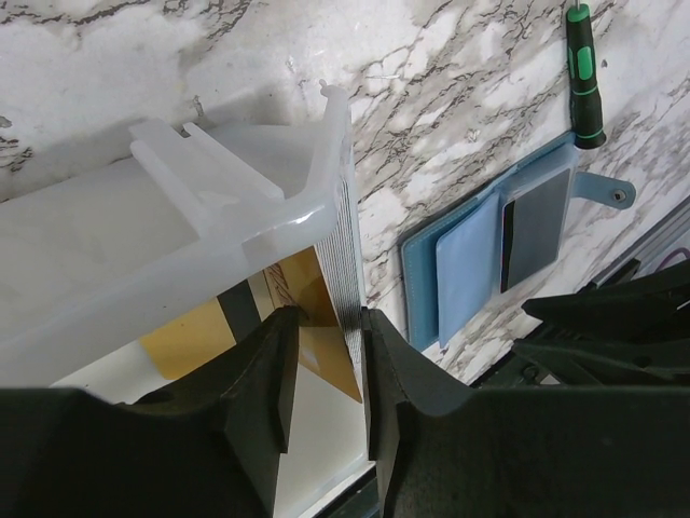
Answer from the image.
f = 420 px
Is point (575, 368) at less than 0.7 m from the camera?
yes

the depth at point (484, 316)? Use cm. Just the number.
35.8

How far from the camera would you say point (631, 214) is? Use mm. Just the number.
451

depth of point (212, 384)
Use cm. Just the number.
8.1

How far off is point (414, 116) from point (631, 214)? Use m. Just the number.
0.376

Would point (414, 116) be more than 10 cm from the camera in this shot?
yes

